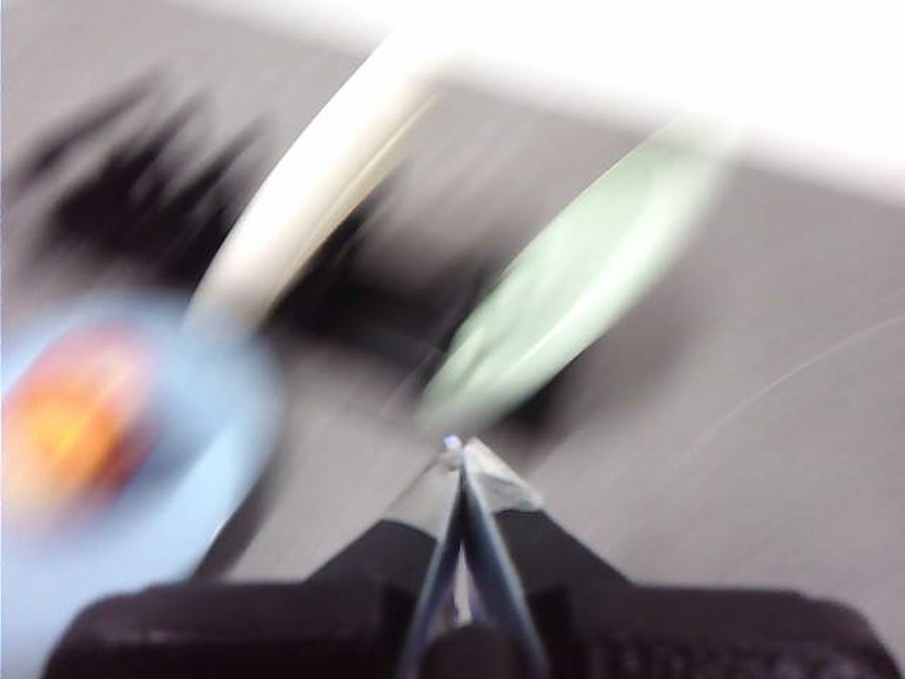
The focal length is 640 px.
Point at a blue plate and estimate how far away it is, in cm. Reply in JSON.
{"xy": [214, 410], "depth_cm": 38.5}
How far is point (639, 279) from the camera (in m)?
0.299
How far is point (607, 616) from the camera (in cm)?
5.5
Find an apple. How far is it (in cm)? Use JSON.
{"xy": [71, 410], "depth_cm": 30.7}
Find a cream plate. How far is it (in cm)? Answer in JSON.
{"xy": [304, 186], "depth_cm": 31.5}
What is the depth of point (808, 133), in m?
0.700
